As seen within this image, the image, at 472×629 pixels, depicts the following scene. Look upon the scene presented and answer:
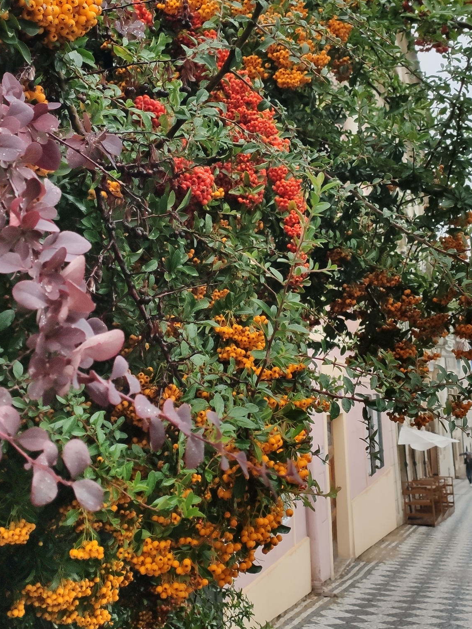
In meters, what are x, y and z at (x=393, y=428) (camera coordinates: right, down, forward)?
(3.29, 2.36, 17.33)

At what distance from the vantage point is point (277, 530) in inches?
83.1

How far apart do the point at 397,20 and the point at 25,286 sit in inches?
142

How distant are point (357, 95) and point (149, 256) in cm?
210

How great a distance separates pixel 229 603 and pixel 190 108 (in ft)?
7.72

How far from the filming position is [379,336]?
373 cm

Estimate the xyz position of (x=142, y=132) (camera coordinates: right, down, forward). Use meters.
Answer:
(-0.21, -0.42, 1.81)

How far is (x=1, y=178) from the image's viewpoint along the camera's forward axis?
114cm

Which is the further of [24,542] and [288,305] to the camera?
[288,305]

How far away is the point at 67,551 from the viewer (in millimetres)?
1790

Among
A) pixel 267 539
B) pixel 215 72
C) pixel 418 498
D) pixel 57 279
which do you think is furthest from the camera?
pixel 418 498

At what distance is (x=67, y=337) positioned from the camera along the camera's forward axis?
0.96 meters

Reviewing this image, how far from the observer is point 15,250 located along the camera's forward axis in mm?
1048

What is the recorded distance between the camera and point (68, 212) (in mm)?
2012

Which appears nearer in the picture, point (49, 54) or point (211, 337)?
point (49, 54)

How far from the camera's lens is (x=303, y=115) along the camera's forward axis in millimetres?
3808

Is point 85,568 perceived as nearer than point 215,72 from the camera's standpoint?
Yes

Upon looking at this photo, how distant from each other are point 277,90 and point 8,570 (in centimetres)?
253

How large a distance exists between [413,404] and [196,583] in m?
1.65

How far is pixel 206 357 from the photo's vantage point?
1826 mm

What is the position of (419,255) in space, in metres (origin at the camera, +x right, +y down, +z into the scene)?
(0.85, -0.28, 3.74)

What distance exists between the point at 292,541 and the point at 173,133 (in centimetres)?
746

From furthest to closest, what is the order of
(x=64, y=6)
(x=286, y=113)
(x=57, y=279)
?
1. (x=286, y=113)
2. (x=64, y=6)
3. (x=57, y=279)
